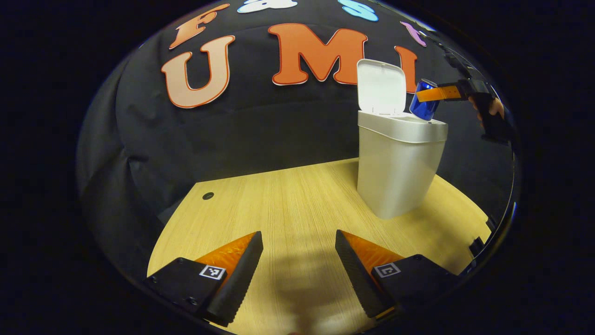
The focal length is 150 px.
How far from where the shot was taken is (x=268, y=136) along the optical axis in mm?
530

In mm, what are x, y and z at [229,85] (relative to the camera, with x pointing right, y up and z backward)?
(-223, 324, -381)

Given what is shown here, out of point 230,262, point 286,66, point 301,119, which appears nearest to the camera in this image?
point 230,262

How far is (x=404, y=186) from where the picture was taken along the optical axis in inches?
10.89

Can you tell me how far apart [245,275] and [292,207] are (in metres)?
0.373

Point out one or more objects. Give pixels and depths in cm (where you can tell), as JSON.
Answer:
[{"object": "can", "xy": [424, 103]}, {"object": "wooden desktop", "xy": [288, 218], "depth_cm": 40.7}, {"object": "white garbage bin", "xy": [395, 172], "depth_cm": 26.6}]

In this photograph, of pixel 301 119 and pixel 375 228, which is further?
pixel 301 119

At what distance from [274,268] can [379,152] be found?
38.1 cm

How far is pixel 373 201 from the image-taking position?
0.372 metres

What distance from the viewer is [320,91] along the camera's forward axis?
451 millimetres

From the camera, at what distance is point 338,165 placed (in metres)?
0.638

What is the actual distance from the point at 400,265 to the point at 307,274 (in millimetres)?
266

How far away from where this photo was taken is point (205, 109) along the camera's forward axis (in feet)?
1.350

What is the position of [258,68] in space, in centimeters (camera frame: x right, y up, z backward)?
(-12.4, 38.0, -36.2)

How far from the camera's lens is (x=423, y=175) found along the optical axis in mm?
271

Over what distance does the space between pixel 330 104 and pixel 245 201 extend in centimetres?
50.0

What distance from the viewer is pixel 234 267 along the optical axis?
0.074m

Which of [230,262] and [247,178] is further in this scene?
[247,178]
